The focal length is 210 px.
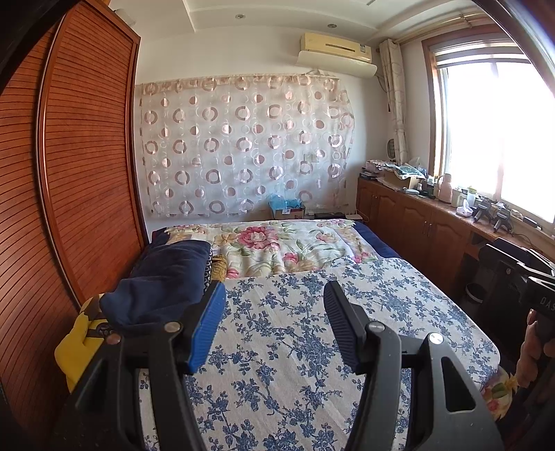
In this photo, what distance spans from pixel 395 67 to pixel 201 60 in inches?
76.39

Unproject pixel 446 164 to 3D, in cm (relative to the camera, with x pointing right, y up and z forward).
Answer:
(157.4, 60.9, 142.1)

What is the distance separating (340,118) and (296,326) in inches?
83.60

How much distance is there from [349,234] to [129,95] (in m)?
1.63

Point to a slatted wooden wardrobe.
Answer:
(76,173)

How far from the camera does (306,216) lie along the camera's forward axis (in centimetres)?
208.8

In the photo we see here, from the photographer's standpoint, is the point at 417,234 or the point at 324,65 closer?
the point at 417,234

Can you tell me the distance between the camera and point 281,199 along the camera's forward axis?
2.11 m

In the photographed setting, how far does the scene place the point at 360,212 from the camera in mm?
2264

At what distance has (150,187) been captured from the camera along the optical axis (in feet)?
6.13

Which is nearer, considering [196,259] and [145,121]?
[196,259]

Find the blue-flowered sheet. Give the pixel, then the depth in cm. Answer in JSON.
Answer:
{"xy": [295, 333], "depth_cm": 34.9}

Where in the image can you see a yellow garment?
(78, 343)

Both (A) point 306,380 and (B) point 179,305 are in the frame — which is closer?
(A) point 306,380

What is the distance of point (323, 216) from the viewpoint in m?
2.15

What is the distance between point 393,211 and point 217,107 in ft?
6.12

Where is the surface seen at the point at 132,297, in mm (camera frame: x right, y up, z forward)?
(-230, -107, 276)

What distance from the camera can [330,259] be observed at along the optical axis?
42.95 inches

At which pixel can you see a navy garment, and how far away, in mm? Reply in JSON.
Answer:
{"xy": [162, 277], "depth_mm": 366}

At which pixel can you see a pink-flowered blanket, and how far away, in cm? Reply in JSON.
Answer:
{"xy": [277, 246], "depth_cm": 119.9}

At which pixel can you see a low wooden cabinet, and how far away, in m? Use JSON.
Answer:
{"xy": [416, 222], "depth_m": 1.408}

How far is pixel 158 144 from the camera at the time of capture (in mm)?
1723

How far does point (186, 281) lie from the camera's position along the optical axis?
1.197 ft
